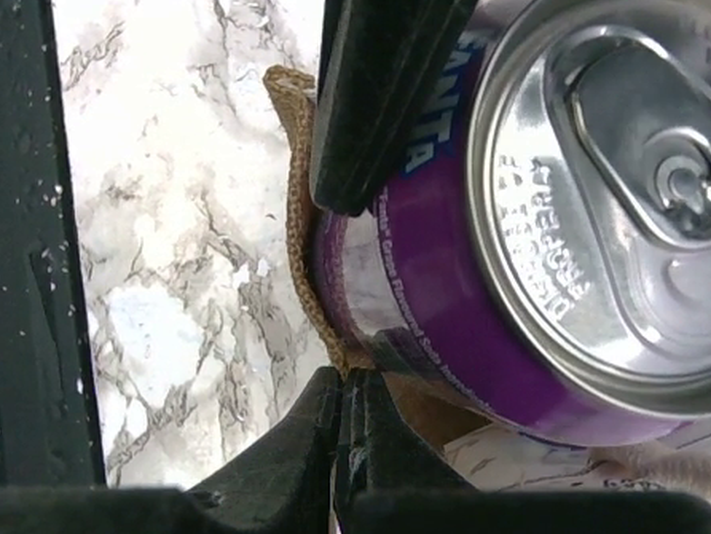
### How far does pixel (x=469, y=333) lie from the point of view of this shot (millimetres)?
About 74 millimeters.

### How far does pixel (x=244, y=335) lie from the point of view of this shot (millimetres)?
About 294 millimeters.

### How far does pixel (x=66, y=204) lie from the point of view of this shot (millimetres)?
About 300 millimeters.

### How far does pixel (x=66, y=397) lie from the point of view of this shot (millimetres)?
About 289 millimeters.

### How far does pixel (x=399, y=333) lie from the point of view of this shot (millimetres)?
About 89 millimeters.

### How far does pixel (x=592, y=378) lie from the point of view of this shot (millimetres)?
About 72 millimeters.

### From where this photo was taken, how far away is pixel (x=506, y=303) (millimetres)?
Maybe 70 millimeters.

